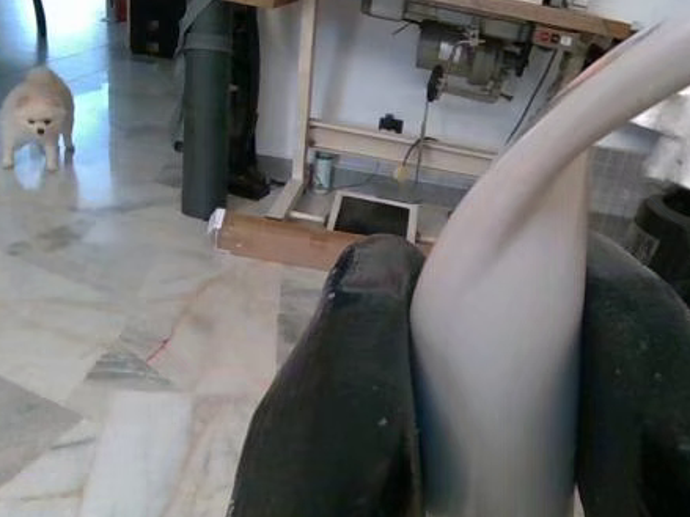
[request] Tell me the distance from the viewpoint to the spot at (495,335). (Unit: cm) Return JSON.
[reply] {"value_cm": 7}
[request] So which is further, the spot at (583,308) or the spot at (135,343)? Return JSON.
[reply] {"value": "spot at (135,343)"}
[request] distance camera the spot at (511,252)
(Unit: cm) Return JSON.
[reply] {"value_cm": 6}
